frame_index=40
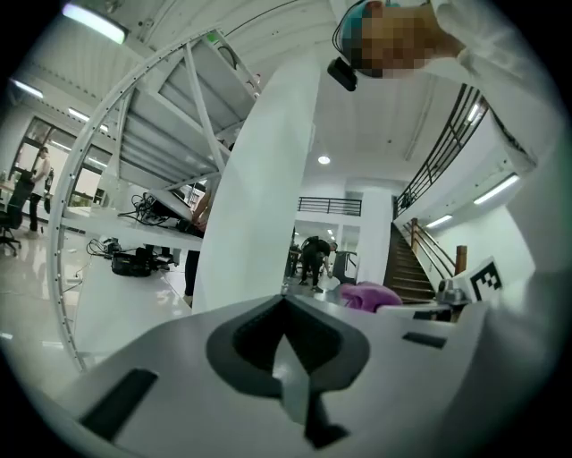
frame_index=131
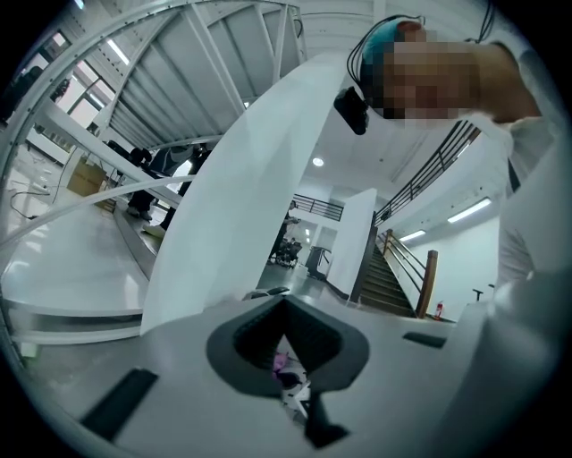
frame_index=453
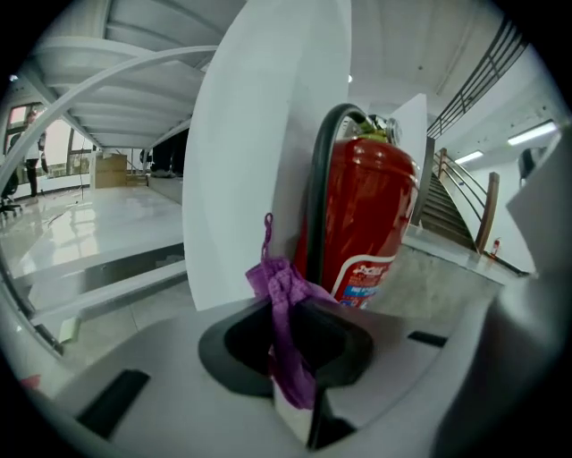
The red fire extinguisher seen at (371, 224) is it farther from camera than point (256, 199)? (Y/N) N
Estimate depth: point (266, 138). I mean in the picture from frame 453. 0.11 meters
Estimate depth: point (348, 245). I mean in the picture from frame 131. 2.81 meters
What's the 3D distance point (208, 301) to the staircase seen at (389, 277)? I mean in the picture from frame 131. 3.56 meters
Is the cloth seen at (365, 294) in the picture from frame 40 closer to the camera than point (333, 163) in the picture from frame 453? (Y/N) N
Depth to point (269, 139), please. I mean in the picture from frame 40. 0.40 meters
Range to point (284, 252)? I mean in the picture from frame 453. 0.17 meters
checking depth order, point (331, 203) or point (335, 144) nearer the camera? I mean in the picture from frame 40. point (335, 144)
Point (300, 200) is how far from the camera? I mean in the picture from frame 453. 0.16 meters
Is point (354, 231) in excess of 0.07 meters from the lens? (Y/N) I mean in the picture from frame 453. Y
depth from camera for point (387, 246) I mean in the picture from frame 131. 3.57 meters
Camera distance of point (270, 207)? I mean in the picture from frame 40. 0.42 meters
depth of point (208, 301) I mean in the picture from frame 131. 0.23 meters
